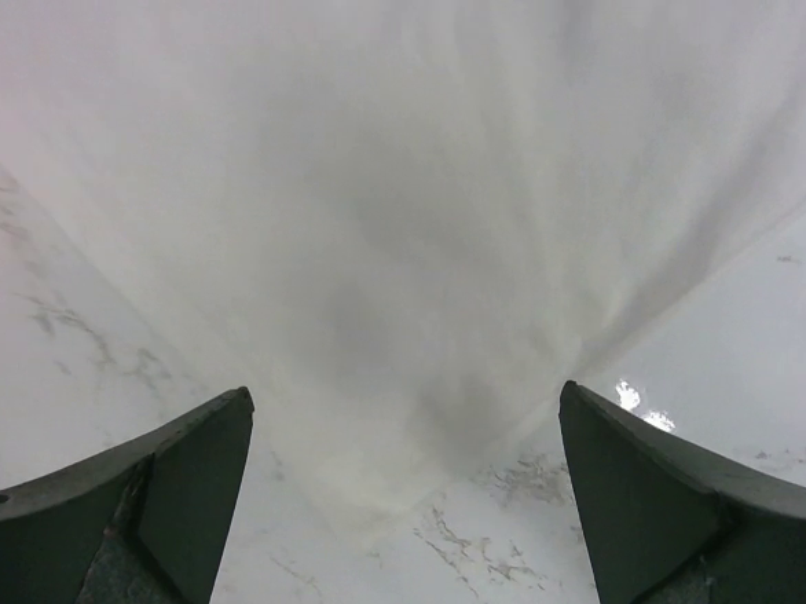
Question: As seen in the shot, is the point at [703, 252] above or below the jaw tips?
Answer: above

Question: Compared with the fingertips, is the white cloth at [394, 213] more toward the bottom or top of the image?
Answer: top

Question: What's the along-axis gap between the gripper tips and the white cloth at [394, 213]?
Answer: 7.4cm

